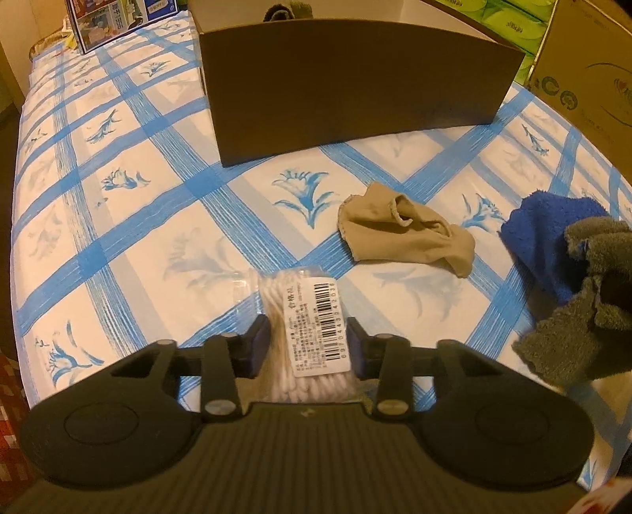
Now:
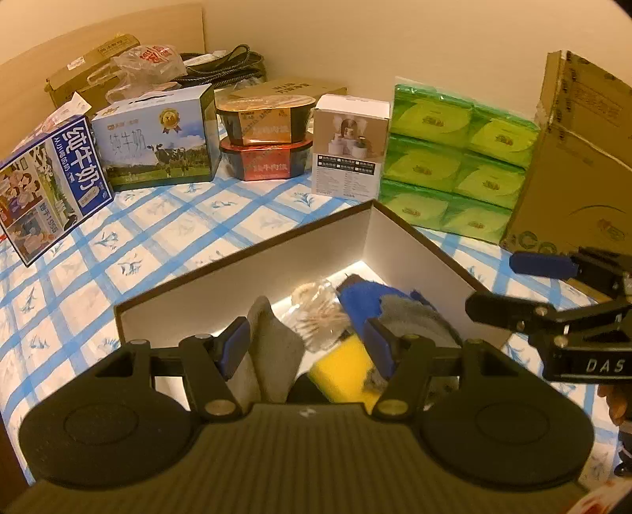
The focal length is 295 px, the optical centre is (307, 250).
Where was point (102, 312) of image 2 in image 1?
[155, 53]
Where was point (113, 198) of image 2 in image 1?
[178, 12]
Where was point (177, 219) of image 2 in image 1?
hidden
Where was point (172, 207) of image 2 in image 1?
hidden
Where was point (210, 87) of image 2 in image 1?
out of view
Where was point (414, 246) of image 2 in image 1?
[436, 15]
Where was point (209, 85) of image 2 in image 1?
out of view
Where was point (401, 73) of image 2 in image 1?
out of view
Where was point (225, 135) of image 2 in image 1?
out of view
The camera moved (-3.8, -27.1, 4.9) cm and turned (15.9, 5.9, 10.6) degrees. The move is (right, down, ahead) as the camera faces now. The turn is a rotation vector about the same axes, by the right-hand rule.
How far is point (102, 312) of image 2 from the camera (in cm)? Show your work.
In image 1: (155, 53)
Lens distortion: too large to triangulate
Depth by eye ~ 36.9 cm
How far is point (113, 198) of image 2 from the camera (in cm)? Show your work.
In image 1: (178, 12)
Lens distortion: too large to triangulate
Depth by eye ~ 58.9 cm
